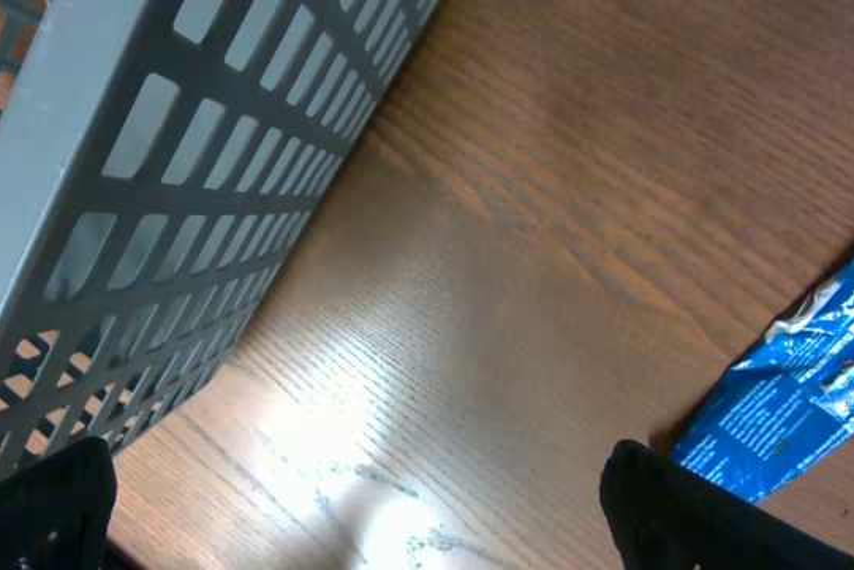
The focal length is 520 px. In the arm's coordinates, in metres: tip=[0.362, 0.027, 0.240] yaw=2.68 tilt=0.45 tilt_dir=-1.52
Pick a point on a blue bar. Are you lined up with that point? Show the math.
Blue bar: pixel (778, 402)
Spot straight below the gripper: (440, 311)
Offset right in the image ≈ 0.183 m
Offset up in the image ≈ -0.041 m
Image right, in the arm's axes = (cos(yaw), sin(yaw)) = (cos(2.68), sin(2.68)) = (-0.895, 0.445)
Image up, in the arm's axes = (-sin(yaw), cos(yaw)) = (-0.445, -0.895)
Move = offset right · image right + offset up · image up = 0.183 · (-0.895, 0.445) + (-0.041) · (-0.445, -0.895) = (-0.146, 0.118) m
Target = tip + move = (0.362, 0.027) + (-0.146, 0.118) = (0.216, 0.145) m
Length of the move = √((-0.146)² + 0.118²) = 0.188 m
Lined up (within 0.02 m)? 0.188 ≥ 0.02, so no
